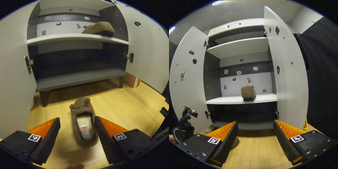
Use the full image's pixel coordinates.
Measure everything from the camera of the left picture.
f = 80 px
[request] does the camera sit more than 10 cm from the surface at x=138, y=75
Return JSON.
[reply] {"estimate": true}
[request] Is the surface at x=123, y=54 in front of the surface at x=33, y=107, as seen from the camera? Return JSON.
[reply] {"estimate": false}
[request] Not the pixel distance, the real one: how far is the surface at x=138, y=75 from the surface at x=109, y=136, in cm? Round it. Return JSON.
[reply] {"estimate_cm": 36}
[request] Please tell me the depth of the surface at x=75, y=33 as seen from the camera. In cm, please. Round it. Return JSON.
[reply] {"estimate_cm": 23}
